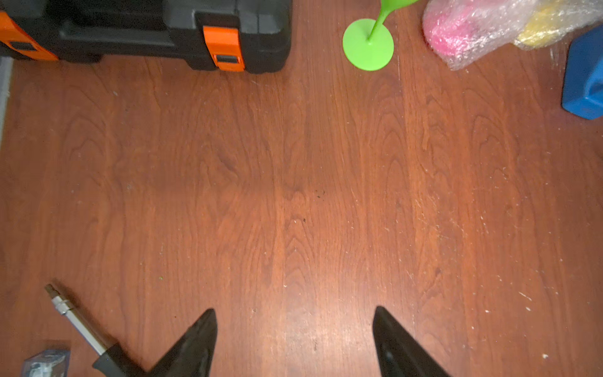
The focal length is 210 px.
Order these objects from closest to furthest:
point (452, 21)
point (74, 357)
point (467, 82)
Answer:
point (74, 357) → point (452, 21) → point (467, 82)

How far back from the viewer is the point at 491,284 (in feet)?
0.890

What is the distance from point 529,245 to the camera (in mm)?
280

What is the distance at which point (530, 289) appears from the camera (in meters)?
0.274

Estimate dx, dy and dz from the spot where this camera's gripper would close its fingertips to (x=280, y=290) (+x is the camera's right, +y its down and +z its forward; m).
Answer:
(-0.021, 0.060, 0.159)

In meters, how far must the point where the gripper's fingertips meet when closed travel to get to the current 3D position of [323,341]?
0.196

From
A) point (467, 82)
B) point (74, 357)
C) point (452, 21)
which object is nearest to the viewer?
point (74, 357)

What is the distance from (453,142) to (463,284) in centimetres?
17.7

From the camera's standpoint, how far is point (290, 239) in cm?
26.2

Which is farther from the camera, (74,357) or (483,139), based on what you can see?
(483,139)

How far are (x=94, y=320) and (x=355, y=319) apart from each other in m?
0.301

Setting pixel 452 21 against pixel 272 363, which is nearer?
pixel 272 363

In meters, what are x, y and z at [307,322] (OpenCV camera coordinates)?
(0.011, 0.145, 0.252)

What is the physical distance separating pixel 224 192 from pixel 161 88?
6.10 inches

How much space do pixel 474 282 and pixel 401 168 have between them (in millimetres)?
164

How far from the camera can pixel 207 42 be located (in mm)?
226

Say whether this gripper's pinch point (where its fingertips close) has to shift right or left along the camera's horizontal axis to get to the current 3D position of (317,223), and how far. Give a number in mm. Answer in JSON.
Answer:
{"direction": "right", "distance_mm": 24}

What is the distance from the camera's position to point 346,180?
27.6cm

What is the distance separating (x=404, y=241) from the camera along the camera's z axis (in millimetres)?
271

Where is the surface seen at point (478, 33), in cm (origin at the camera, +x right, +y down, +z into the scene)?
(23.7, -19.5, 27.6)

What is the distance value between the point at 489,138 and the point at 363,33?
226 mm

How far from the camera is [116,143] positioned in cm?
26.4

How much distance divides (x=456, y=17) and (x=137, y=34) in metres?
0.386

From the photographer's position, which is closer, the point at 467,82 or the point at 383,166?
the point at 383,166

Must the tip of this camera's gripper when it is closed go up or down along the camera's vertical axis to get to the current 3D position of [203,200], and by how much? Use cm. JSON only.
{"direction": "up", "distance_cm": 4.1}

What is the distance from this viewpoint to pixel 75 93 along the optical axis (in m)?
0.269

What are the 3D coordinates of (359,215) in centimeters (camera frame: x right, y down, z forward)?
(7.9, 2.9, 27.2)
